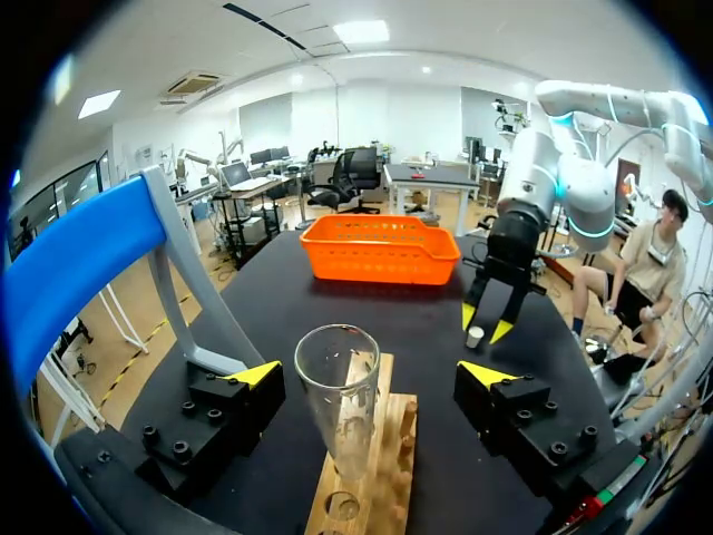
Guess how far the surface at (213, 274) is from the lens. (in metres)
The surface at (213, 274) appears at a camera distance of 1.995m.
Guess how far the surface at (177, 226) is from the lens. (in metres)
The surface at (177, 226) appears at a camera distance of 0.157m.
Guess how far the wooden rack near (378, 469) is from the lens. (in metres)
The wooden rack near (378, 469) appears at a camera distance of 0.163m.
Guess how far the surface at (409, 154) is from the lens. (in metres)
The surface at (409, 154) appears at a camera distance of 4.466m.
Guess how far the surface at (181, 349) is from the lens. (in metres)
The surface at (181, 349) appears at a camera distance of 0.292m.
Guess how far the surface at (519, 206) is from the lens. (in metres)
The surface at (519, 206) appears at a camera distance of 0.272m.
